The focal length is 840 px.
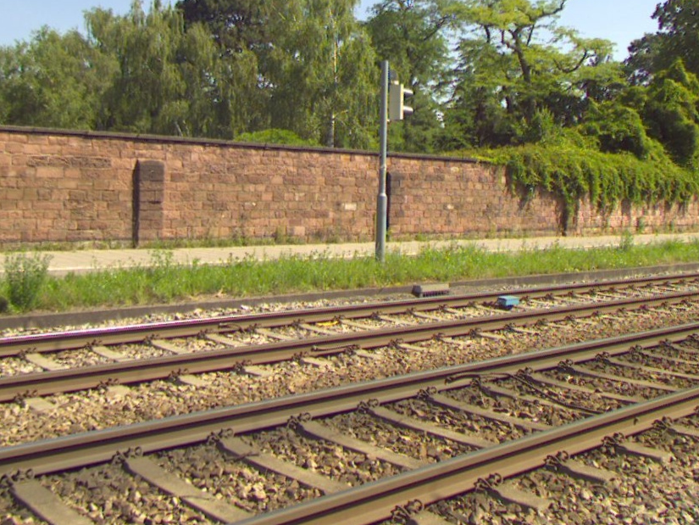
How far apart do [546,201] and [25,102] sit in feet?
161

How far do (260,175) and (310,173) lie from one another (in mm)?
1410

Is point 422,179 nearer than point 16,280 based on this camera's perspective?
No

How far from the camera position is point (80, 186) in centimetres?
1475

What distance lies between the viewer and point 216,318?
29.1ft

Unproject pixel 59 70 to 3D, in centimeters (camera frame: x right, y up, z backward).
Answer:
(-2133, 1353, -5981)

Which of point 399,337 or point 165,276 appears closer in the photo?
point 399,337

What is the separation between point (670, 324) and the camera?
414 inches

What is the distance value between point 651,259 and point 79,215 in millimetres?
11273

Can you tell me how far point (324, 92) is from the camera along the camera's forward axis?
37.9 meters

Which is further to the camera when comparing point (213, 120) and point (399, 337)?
point (213, 120)

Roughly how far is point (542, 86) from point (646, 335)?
127 ft

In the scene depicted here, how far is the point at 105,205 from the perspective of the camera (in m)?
15.2

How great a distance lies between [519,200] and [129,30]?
30769mm

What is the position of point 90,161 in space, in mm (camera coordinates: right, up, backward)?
(-4704, 1746, -14856)

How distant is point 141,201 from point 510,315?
8189 mm

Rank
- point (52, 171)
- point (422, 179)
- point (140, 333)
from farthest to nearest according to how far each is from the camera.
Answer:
1. point (422, 179)
2. point (52, 171)
3. point (140, 333)

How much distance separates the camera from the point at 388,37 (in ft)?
243

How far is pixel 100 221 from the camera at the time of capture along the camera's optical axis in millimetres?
15084

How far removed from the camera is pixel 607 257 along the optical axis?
16444 millimetres

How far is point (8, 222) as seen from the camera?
1391cm

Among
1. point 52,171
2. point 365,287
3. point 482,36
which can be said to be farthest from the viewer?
point 482,36

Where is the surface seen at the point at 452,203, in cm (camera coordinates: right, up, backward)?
(266, 148, -2218)
